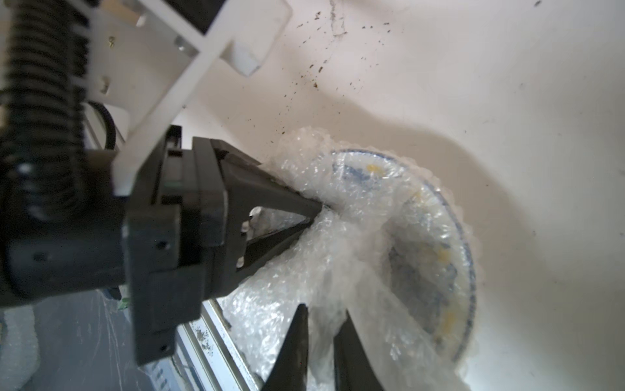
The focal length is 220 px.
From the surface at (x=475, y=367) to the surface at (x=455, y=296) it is 5.9 centimetres.
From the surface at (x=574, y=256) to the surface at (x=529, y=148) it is 5.9 centimetres.
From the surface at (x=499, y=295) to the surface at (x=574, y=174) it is 7.5 centimetres.
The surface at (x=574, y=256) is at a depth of 11.8 centimetres.
